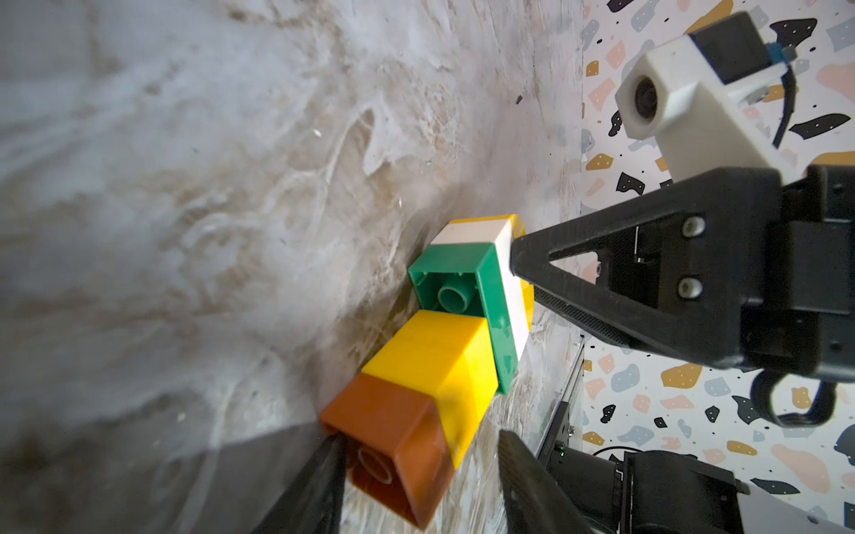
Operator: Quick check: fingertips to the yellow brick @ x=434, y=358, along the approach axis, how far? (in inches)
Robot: 0.7
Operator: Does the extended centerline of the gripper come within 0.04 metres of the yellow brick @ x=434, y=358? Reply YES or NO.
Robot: YES
